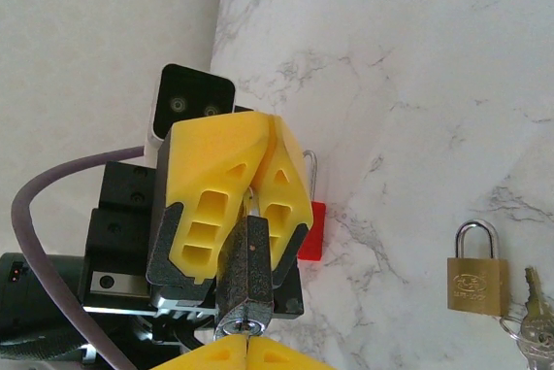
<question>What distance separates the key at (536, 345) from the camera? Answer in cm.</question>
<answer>14.9cm</answer>
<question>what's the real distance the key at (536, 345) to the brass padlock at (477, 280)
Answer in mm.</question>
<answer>31mm</answer>
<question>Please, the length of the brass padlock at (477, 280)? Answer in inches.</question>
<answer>1.7in</answer>
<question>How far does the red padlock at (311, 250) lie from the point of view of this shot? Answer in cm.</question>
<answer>29.0cm</answer>
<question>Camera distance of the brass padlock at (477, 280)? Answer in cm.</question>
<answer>16.5cm</answer>
